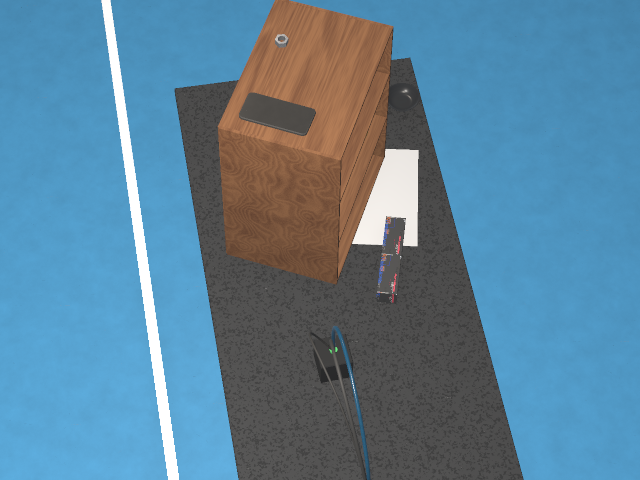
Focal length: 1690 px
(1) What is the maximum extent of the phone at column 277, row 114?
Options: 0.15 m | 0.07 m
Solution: 0.15 m
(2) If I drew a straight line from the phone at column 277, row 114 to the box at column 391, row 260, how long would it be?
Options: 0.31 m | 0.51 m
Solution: 0.51 m
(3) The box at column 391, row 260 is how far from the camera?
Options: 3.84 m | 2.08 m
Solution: 3.84 m
